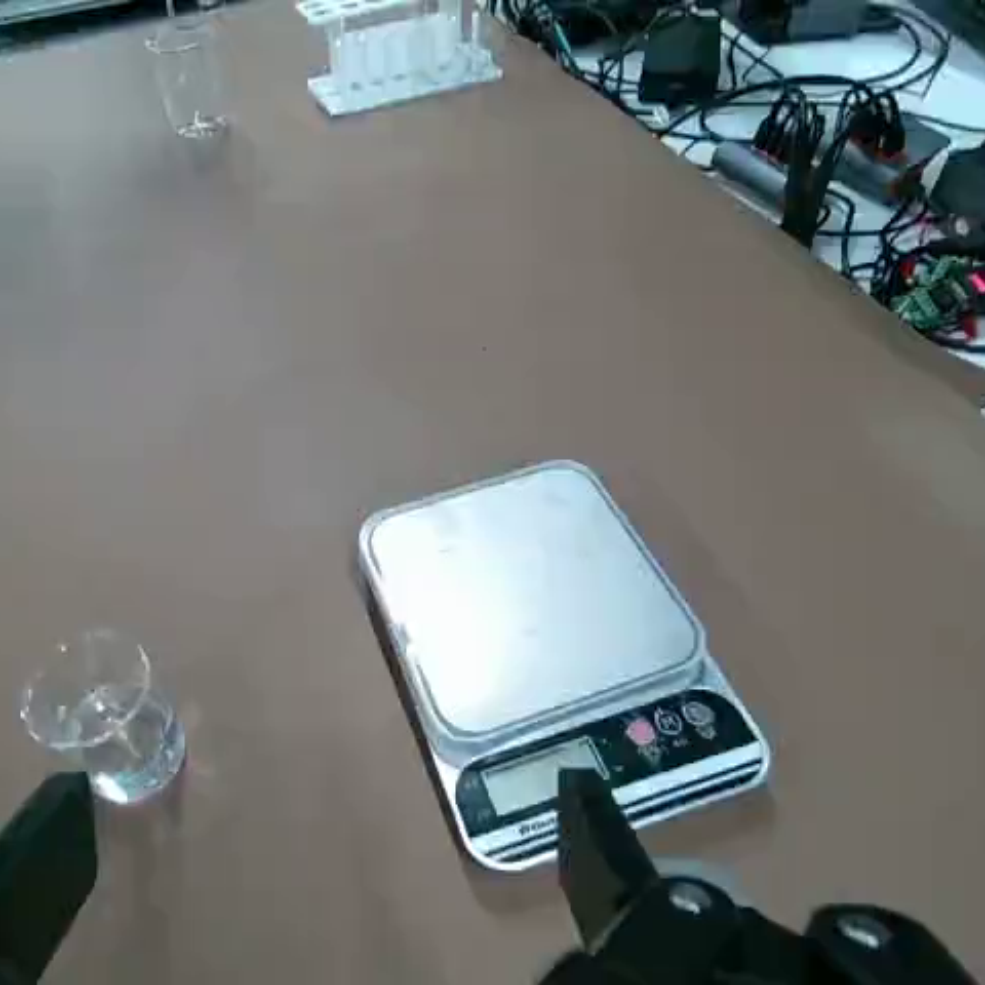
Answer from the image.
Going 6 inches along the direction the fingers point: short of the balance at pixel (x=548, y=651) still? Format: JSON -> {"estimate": true}
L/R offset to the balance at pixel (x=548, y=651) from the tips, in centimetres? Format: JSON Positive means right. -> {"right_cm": 9}
